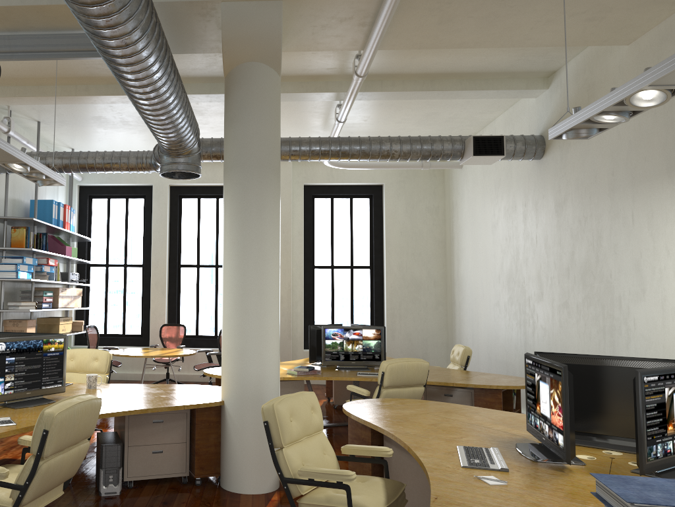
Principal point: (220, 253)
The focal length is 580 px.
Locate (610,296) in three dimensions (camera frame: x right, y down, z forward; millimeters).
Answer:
(3999, 436, 5994)

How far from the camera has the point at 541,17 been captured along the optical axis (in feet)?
17.0

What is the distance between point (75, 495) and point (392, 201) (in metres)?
8.72

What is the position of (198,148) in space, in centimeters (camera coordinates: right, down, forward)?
(-27, -125, 702)

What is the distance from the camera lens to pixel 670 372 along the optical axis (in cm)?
303

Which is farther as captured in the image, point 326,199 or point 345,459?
point 326,199

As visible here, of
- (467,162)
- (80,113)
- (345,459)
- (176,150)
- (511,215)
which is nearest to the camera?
(345,459)

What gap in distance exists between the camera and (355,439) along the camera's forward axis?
4.73 metres

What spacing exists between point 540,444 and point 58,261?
8952mm

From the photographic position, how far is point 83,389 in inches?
222

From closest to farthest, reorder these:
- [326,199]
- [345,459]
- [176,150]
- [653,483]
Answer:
[653,483]
[345,459]
[176,150]
[326,199]

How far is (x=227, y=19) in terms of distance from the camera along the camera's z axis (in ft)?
16.4

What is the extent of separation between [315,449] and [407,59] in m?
4.98

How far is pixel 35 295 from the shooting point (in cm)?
925

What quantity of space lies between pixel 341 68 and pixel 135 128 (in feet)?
12.8

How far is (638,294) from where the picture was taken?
555 centimetres

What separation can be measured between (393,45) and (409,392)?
3.56 meters

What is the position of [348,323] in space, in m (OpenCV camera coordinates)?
(4.23, 2.33, 19.38)

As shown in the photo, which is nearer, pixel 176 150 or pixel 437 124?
pixel 176 150

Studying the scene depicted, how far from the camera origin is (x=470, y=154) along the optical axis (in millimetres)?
7271

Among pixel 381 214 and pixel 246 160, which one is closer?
pixel 246 160

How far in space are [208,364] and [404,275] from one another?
4425 millimetres

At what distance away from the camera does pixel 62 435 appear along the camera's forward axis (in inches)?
129
